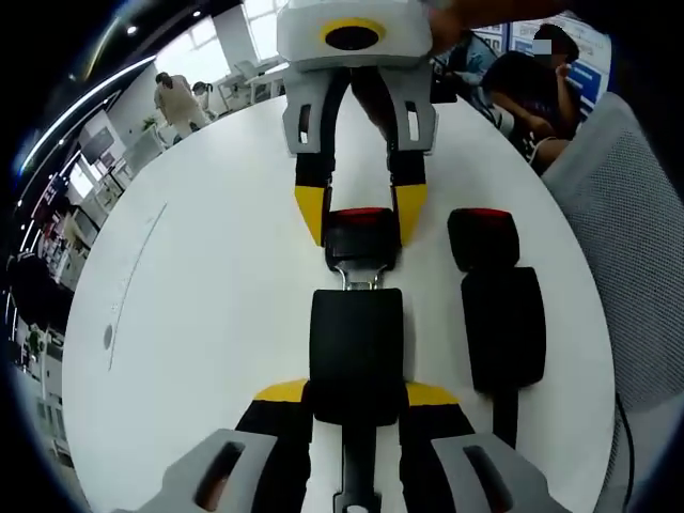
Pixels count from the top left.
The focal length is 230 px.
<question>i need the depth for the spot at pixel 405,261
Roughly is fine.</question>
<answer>17 cm, roughly.</answer>
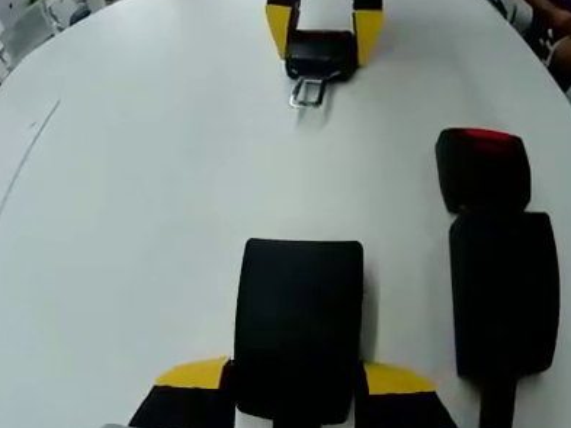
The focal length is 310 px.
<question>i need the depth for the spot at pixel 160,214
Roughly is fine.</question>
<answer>19 cm, roughly.</answer>
